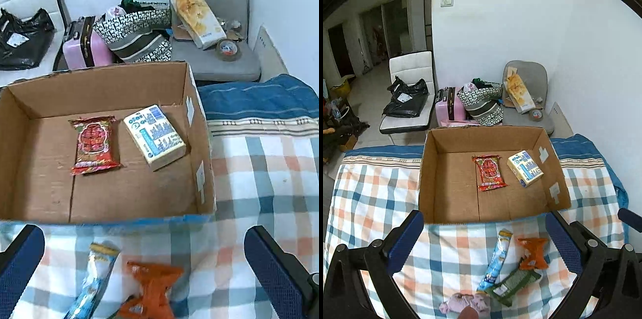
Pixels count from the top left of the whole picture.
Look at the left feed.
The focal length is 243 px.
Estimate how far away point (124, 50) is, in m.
0.96
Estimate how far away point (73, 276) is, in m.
0.32
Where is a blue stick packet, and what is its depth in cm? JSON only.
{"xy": [88, 291], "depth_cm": 29.7}
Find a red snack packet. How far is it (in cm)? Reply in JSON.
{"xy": [93, 145], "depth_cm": 39.8}
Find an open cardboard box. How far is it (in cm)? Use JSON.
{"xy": [4, 143], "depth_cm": 37.3}
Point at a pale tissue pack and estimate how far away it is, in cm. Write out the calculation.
Position in the image: (155, 137)
Edge pixels: (140, 110), (171, 162)
Span in pixels = sqrt((171 - 140)**2 + (162 - 110)**2) = 61 px
Real span ~ 9.8 cm
Distance from the camera = focal length * real span / span in pixels = 243 * 9.8 / 61 = 39.0 cm
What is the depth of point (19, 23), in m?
1.01
